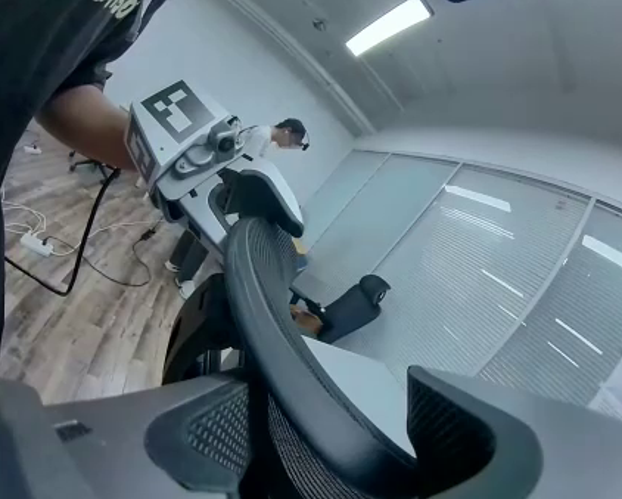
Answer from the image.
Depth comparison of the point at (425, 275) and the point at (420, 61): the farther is the point at (420, 61).
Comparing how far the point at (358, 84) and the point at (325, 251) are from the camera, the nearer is the point at (325, 251).
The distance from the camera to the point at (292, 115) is 2.9 meters.
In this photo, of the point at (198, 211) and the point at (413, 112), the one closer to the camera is the point at (198, 211).
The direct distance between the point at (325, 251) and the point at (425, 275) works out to 1.2 meters.
